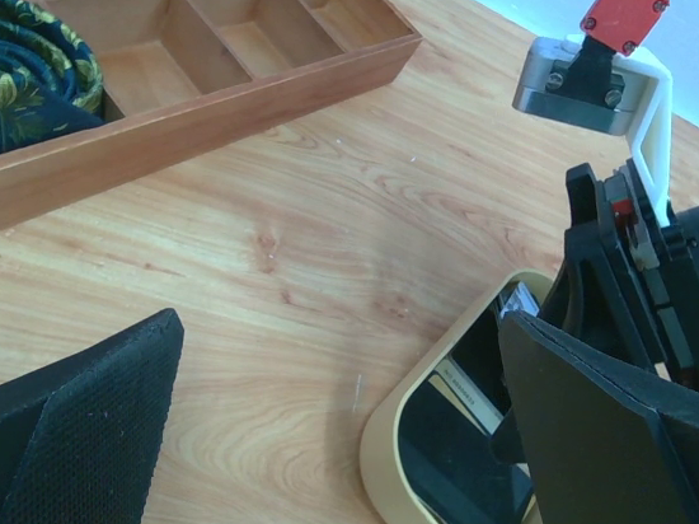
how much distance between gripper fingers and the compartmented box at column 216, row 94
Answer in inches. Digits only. 7.8
